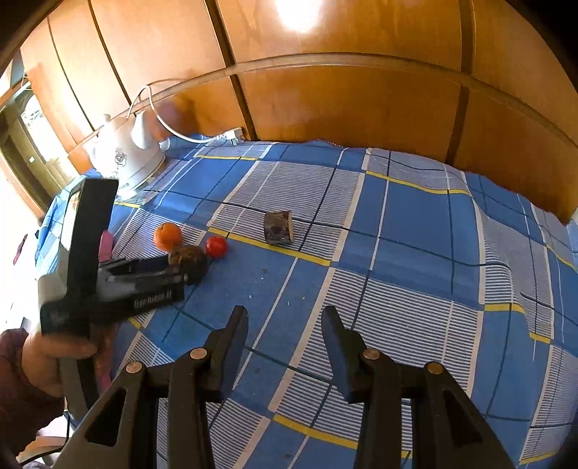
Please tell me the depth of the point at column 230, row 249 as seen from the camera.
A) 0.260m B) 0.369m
A)

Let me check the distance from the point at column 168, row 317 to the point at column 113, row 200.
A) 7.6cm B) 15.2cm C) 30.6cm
B)

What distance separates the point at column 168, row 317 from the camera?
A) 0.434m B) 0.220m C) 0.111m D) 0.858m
B)

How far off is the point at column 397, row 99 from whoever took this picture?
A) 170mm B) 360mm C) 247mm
C)

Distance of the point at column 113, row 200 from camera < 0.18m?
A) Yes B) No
A)

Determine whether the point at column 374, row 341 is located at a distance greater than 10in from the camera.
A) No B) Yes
A)

